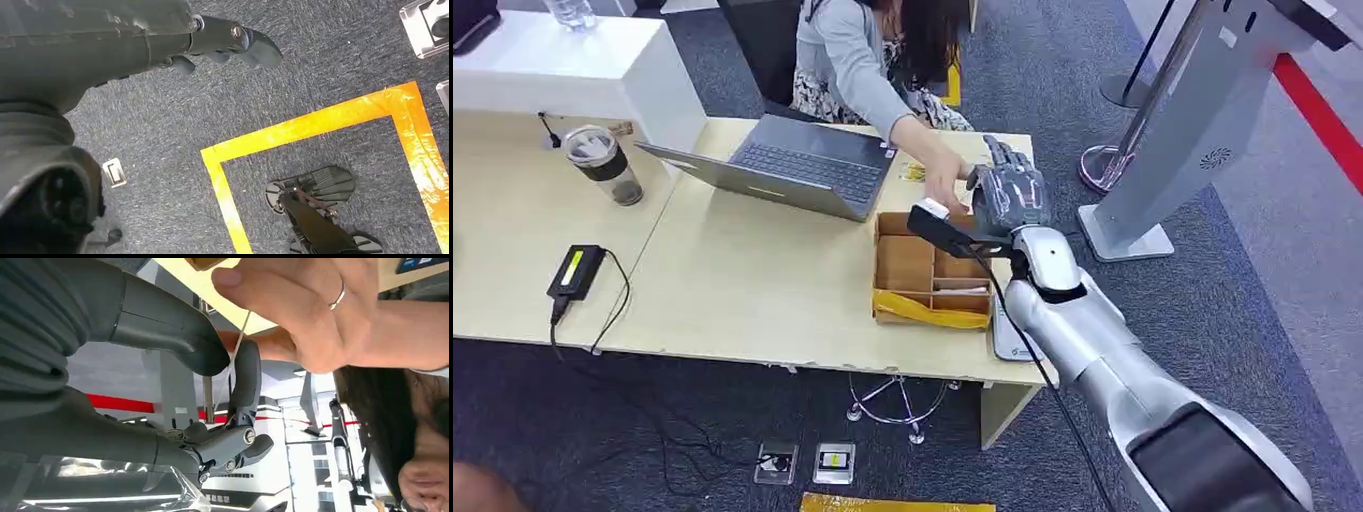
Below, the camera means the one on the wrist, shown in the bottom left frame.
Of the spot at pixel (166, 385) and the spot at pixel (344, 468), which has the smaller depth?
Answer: The spot at pixel (166, 385)
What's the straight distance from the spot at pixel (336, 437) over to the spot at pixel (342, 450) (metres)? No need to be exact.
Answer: 0.1 m
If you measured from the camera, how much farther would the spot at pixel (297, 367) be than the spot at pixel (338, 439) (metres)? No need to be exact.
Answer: 1.6 m
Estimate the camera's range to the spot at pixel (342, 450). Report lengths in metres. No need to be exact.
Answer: 1.6 m
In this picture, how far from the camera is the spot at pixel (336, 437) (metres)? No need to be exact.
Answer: 1.7 m
